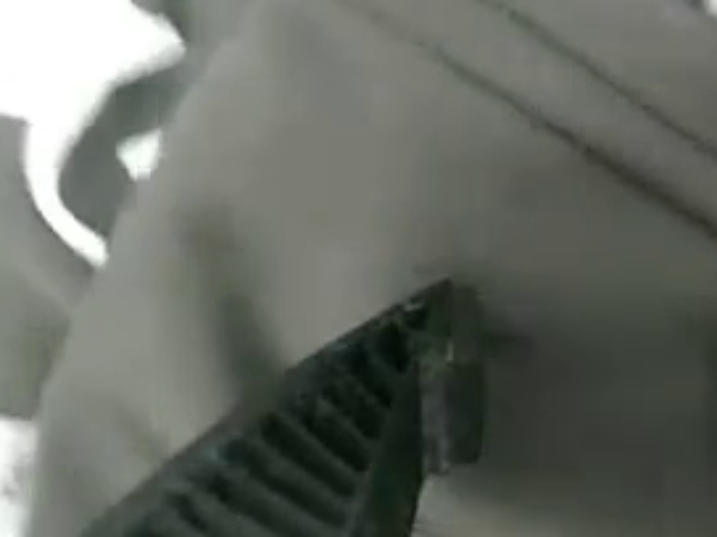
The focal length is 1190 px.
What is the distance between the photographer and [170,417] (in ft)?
0.458

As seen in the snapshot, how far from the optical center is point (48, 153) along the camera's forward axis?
0.133 m

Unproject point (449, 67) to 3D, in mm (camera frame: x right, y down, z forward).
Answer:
(9, -21, 126)

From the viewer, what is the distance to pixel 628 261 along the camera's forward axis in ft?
0.426

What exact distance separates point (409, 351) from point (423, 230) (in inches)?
0.65

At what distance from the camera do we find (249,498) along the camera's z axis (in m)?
0.101

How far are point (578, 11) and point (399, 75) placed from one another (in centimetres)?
2.0

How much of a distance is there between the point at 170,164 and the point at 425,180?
0.090ft

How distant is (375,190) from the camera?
13.1 centimetres

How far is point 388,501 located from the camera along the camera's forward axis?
0.364 feet

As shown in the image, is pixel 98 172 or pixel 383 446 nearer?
pixel 383 446

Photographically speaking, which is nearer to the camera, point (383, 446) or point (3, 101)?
point (383, 446)

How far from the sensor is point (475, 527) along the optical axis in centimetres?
14.0

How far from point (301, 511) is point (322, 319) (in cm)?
3.9

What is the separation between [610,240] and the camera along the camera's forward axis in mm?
129

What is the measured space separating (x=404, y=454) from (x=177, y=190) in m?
0.039

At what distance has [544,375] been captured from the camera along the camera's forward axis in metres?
0.135

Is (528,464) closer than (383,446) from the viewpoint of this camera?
No

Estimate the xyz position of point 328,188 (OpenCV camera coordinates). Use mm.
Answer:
(-3, -9, 132)

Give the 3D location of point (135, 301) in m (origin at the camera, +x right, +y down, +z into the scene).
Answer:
(-0.024, 0.003, 0.137)

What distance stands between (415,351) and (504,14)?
36mm
